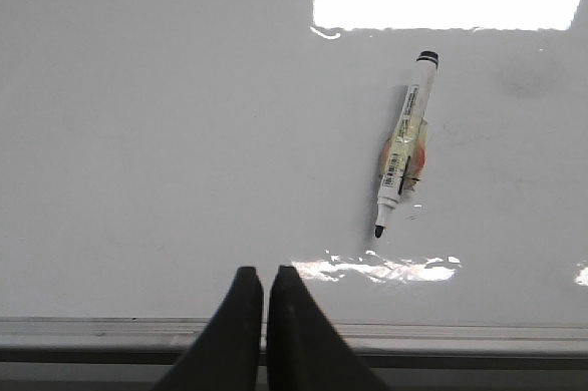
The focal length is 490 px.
Q1. Give the along-axis distance from the fingertip plane to the marker. Give it in cm.
A1. 22.1

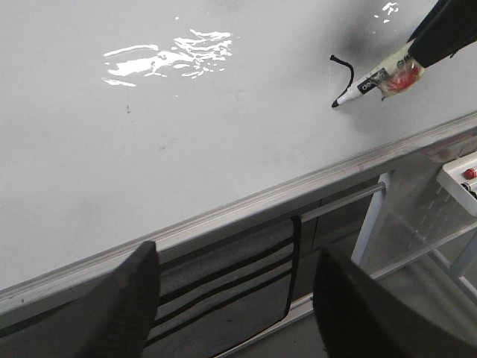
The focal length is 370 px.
Q2. Give the along-axis distance from the fingertip plane to the whiteboard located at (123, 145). Give it in cm.
A2. 18.2

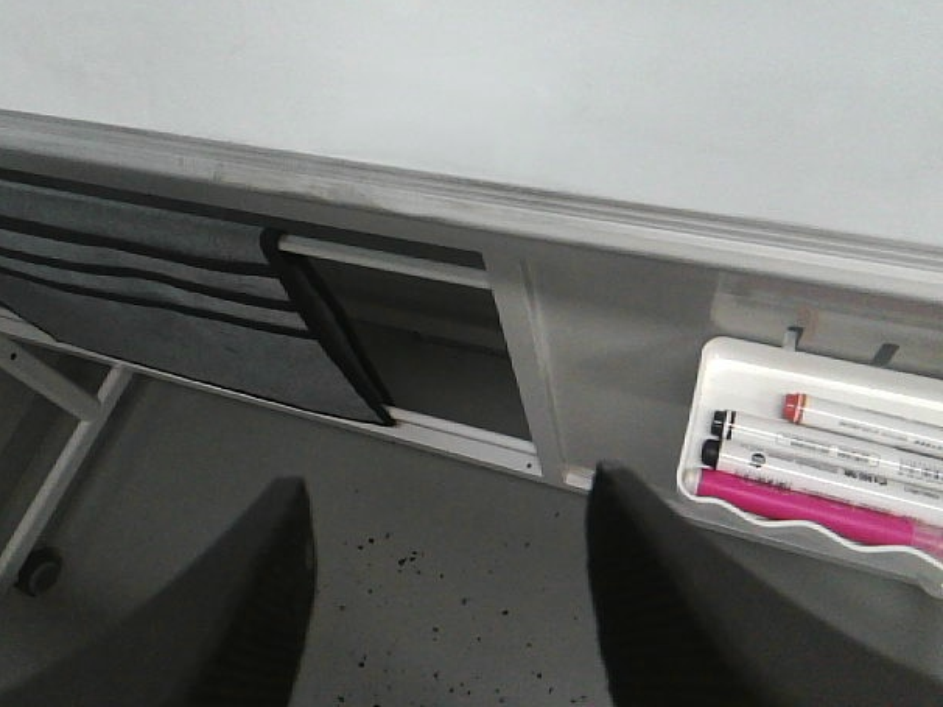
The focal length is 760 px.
Q3. Give the along-axis distance from the fingertip plane to the white tray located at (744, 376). Give it in cm.
A3. 24.6

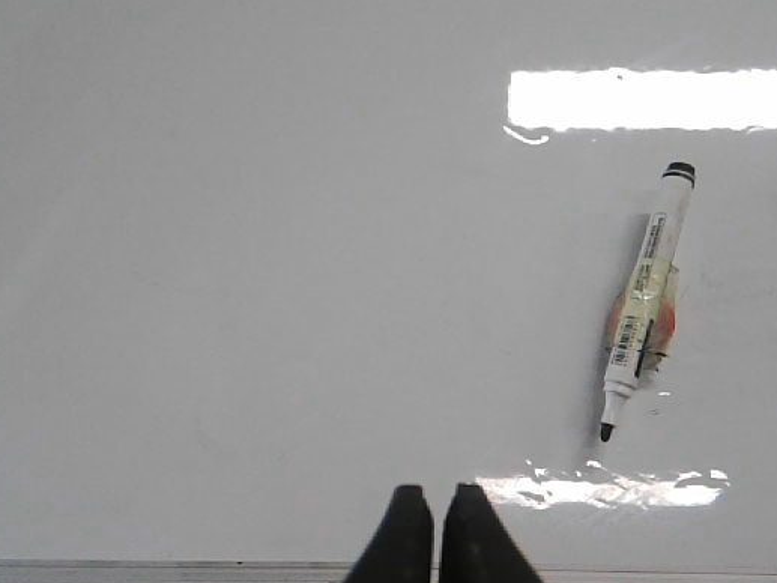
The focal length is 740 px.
Q4. Give the along-axis distance from the fingertip plane to the marker. Give it in cm.
A4. 22.5

